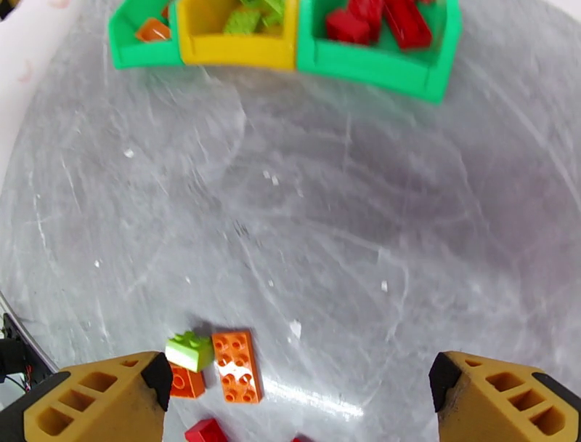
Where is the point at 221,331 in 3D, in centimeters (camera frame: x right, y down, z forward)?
(-6.5, 9.3, 24.2)

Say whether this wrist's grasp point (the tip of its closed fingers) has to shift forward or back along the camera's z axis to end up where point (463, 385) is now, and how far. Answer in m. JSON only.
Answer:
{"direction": "back", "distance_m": 0.022}

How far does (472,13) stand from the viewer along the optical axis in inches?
9.14

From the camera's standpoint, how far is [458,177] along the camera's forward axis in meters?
0.219

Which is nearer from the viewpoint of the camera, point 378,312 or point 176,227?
point 378,312

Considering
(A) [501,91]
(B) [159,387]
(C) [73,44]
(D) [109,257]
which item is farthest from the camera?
(C) [73,44]

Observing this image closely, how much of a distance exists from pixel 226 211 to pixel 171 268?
0.076 metres

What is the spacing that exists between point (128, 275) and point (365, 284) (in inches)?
8.95

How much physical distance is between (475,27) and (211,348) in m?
0.414

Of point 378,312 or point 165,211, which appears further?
point 165,211

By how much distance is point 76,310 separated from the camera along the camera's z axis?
0.282 metres

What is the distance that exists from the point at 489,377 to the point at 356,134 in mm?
211

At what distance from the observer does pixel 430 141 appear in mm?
227

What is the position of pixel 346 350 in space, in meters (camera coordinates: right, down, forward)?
(0.037, 0.098, 0.219)

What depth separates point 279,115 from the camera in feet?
0.844

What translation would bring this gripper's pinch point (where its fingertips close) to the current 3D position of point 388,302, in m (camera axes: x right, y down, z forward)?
(0.066, 0.011, 0.128)

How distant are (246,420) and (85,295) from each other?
0.755 feet

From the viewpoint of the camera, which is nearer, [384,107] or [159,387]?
[159,387]

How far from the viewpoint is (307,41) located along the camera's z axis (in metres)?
0.205

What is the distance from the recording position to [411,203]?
0.225 metres

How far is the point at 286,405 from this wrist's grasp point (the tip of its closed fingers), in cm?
16.8

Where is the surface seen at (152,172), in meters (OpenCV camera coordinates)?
(-0.147, -0.050, 0.279)

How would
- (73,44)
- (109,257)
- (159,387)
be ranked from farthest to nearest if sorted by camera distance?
(73,44), (109,257), (159,387)

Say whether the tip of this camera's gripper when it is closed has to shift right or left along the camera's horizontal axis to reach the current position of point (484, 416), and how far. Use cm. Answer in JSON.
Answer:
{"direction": "right", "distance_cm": 4.7}

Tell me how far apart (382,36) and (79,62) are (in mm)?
488

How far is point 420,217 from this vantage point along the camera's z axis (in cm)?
22.2

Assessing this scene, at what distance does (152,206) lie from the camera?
27.3 centimetres
